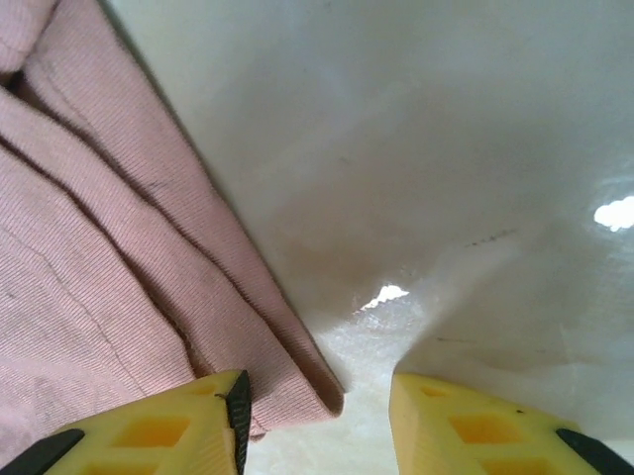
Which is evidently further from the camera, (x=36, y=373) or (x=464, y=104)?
(x=36, y=373)

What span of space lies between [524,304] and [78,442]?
0.258 ft

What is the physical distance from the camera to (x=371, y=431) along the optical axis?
101 mm

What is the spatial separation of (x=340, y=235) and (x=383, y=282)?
0.01 meters

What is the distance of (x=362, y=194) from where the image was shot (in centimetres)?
7.1

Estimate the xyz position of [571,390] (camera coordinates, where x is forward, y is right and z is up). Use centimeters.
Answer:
(7.6, 5.0, -2.9)

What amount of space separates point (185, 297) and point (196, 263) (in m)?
0.01

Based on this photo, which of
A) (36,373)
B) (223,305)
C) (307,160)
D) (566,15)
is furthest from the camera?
(36,373)

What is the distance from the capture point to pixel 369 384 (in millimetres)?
93

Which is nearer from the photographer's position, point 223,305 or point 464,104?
point 464,104

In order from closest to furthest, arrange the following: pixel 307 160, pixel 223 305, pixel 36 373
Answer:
pixel 307 160
pixel 223 305
pixel 36 373

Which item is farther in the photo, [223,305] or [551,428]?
[223,305]

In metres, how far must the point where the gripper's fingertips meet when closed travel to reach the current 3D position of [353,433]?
0.02

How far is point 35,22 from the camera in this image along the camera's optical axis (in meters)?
0.08

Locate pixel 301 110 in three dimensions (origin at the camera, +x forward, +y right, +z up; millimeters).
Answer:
(68, -3, 23)

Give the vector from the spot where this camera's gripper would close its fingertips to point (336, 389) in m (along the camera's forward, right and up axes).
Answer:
(0.004, 0.004, -0.002)

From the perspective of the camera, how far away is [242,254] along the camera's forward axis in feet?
0.29

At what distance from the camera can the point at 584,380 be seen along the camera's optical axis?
0.07 metres

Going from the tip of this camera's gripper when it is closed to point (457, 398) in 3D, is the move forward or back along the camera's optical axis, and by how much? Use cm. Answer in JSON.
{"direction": "back", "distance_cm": 1.9}

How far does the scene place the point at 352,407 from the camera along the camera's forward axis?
99 mm

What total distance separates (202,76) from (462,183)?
1.96 inches

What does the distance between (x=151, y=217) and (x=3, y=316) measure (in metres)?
0.07

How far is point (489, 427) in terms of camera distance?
0.231 ft

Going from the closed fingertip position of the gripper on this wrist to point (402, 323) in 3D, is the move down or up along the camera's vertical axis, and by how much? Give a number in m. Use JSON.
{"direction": "up", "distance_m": 0.018}

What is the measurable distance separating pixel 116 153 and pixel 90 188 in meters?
0.01

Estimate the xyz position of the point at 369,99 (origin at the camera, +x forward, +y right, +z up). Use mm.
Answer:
(63, 9, 23)

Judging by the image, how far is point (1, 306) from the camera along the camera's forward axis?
0.12m
